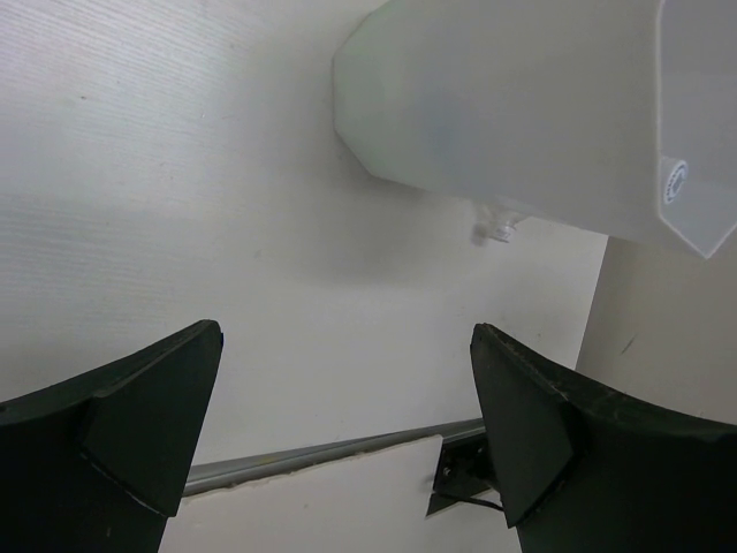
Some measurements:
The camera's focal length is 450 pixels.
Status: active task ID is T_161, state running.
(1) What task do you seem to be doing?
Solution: It isn't clear, but my open gripper seems to be near a pale container, with nothing held between the fingers.
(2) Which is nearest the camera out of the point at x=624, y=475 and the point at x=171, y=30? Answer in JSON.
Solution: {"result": "point at x=624, y=475"}
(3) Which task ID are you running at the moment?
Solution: T_161
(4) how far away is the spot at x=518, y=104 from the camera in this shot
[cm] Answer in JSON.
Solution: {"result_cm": 23.9}
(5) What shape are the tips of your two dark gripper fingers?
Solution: They taper to wedge-like points.
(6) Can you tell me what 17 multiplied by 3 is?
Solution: 17 multiplied by 3 is 51.
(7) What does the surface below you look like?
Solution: It is a pale, whitish flat surface with faint streaks like wood grain on part of it.
